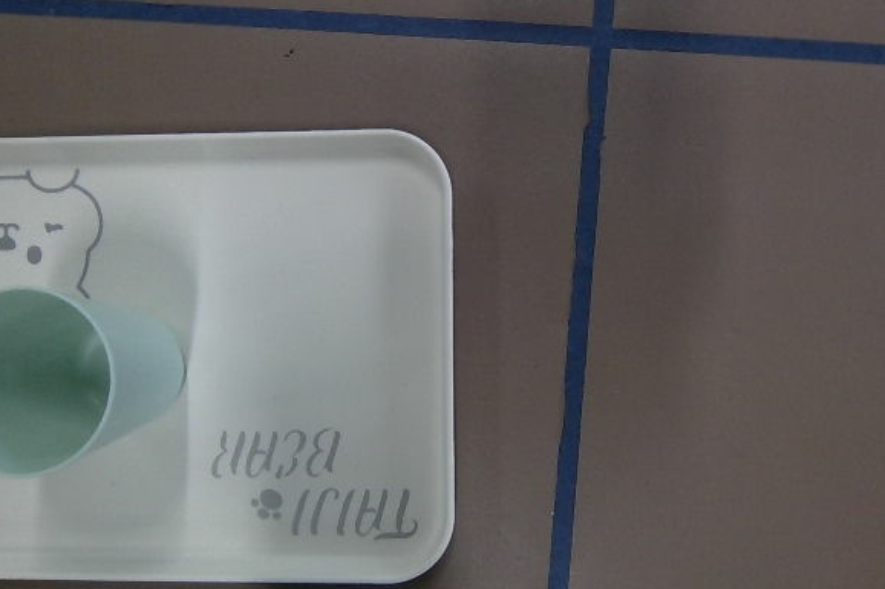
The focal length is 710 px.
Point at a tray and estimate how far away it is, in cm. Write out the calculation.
Location: (291, 254)
Endpoints: (224, 133), (224, 580)
Span in pixels = 580 - 133 = 447 px
Actual span: about 22.4 cm
Depth = focal length * actual span / span in pixels = 710 * 22.4 / 447 = 35.6 cm
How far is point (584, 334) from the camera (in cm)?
35.3
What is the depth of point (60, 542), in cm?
35.8
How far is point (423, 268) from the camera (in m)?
0.355
